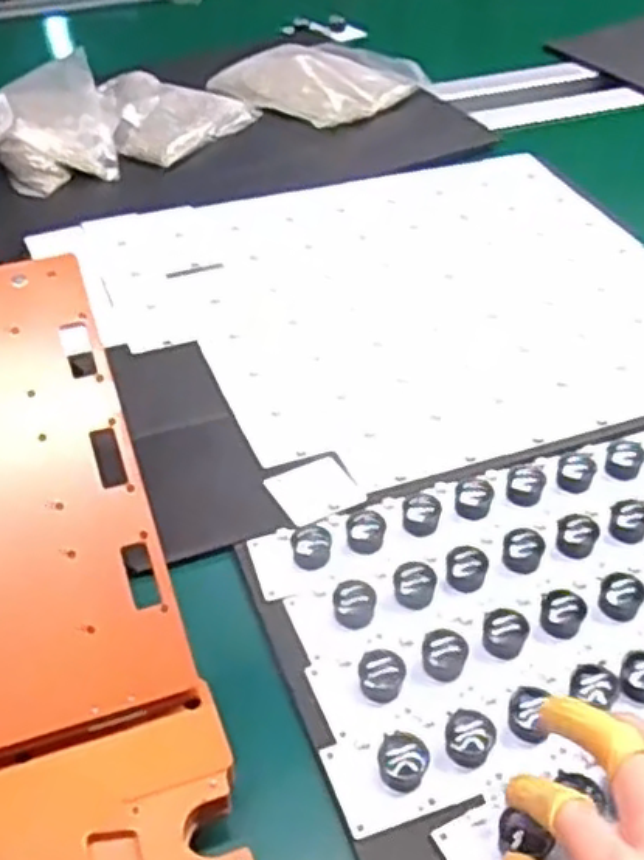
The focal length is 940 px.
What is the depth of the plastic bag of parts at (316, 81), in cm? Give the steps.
Opposite edges: (206, 88), (427, 81)
True size ≈ 23.0 cm
Size in the image = √((427 − 206)² + (88 − 81)²) = 221 px
Depth = focal length × true size / size in the image = 940 × 23.0 / 221 = 97.8 cm
